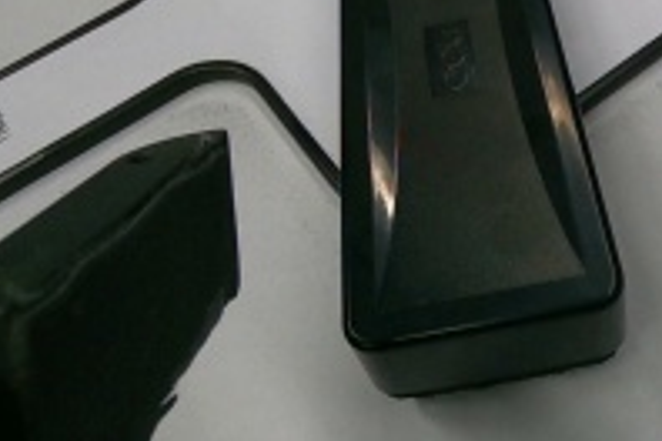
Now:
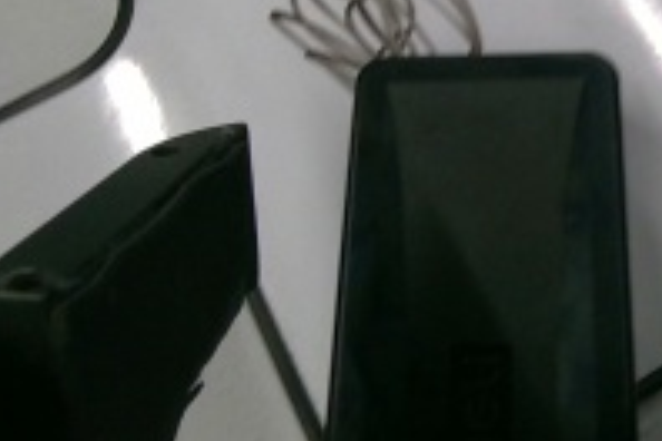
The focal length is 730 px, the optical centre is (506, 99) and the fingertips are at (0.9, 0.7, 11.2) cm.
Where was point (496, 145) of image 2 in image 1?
out of view
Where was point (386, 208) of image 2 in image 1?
out of view
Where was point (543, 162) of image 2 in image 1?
out of view
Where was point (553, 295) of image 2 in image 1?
[495, 3]
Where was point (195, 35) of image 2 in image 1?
out of view
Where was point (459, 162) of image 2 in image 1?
out of view
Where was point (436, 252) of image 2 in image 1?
out of view
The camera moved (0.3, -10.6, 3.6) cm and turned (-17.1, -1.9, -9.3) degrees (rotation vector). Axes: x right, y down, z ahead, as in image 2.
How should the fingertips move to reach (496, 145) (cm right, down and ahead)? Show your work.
Match in image 1: out of view, so can't triangulate
Depth ≈ 12.9 cm
Right of the camera = (x − centre x) × depth ÷ focal length = (496 − 506) × 12.9 ÷ 730 = -0.2 cm
Down from the camera = (y − centre y) × depth ÷ focal length = (145 − 99) × 12.9 ÷ 730 = 0.8 cm
Offset = (right, down, depth) − fingertips = (-0.2, 0.8, 12.9) − (0.9, 0.7, 11.2) = (-1.1, 0.1, 1.7) cm
If I closed now, would that point be between the fingertips? no
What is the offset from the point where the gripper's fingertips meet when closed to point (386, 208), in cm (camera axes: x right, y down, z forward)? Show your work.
Match in image 1: out of view, so can't triangulate
Depth ≈ 12.6 cm
Right of the camera = (x − centre x) × depth ÷ focal length = (386 − 506) × 12.6 ÷ 730 = -2.1 cm
Down from the camera = (y − centre y) × depth ÷ focal length = (208 − 99) × 12.6 ÷ 730 = 1.9 cm
Offset = (right, down, depth) − fingertips = (-2.1, 1.9, 12.6) − (0.9, 0.7, 11.2) = (-3.0, 1.2, 1.4) cm
If I closed now, would that point be between the fingertips? maybe
